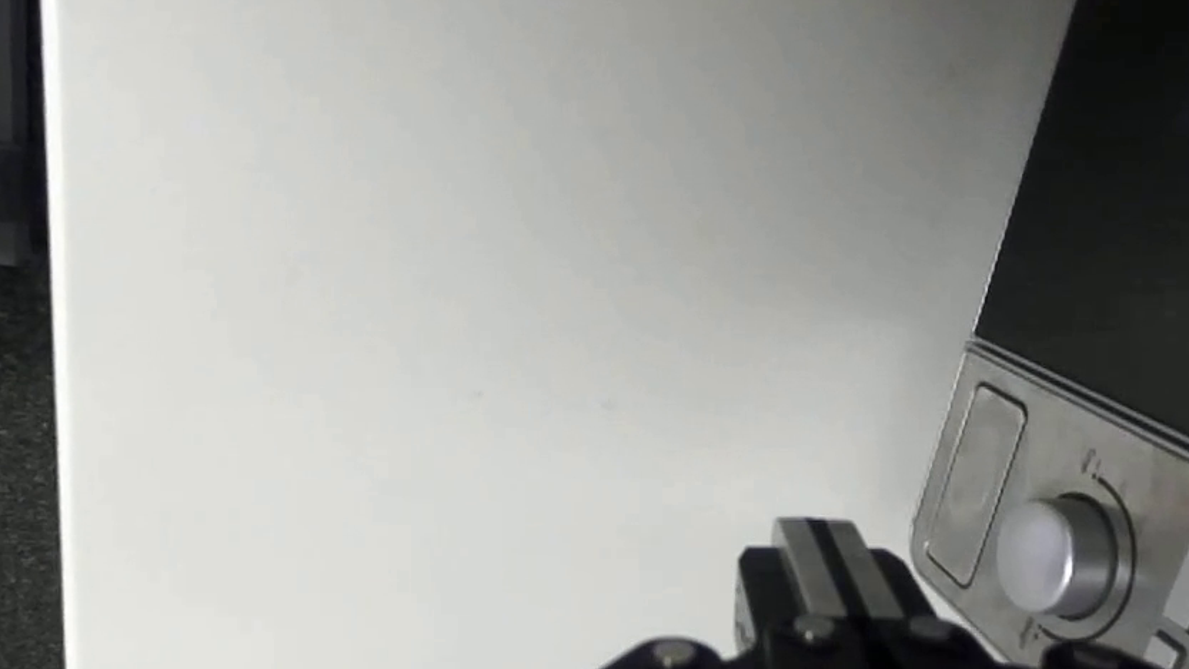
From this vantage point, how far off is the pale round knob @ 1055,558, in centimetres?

About 24.8 cm.

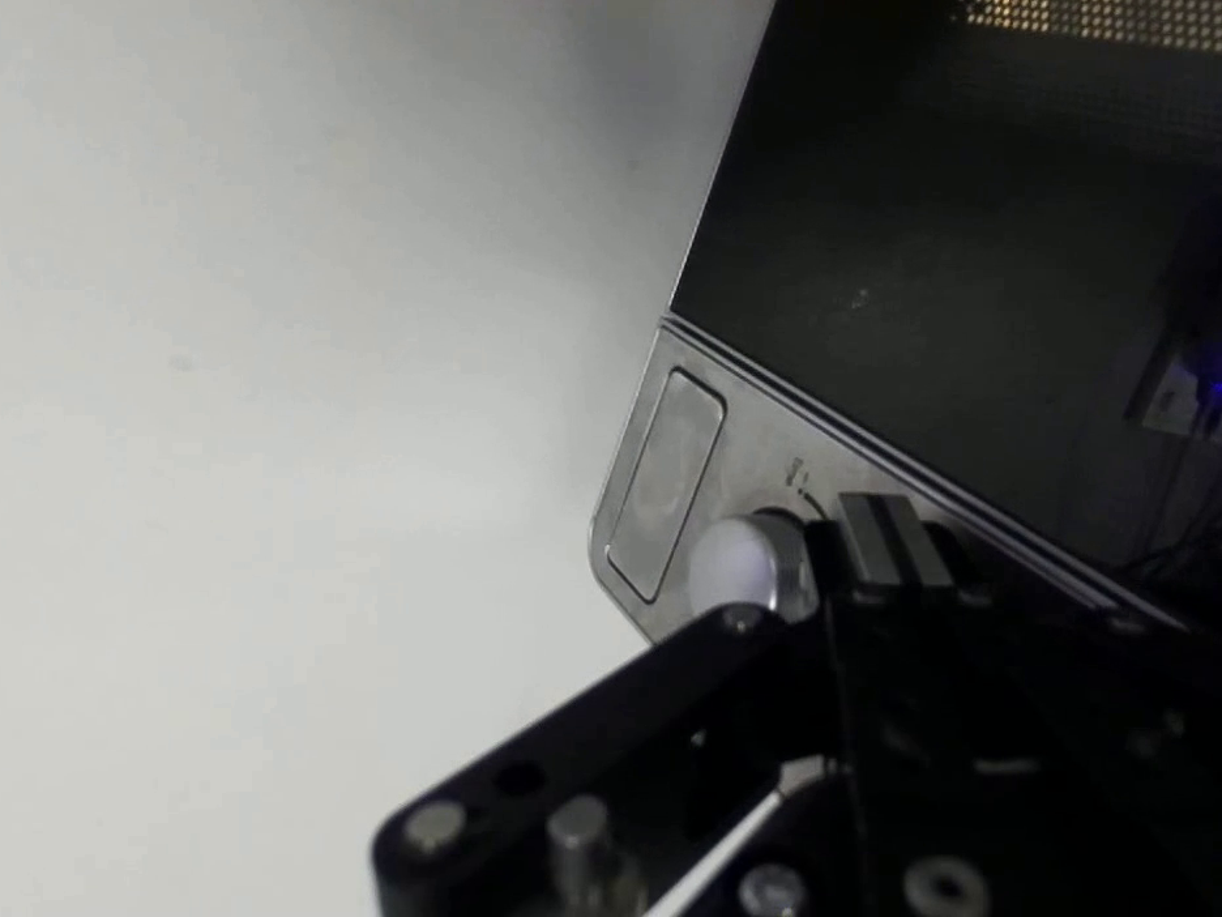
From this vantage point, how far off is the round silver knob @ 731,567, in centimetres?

About 19.8 cm.

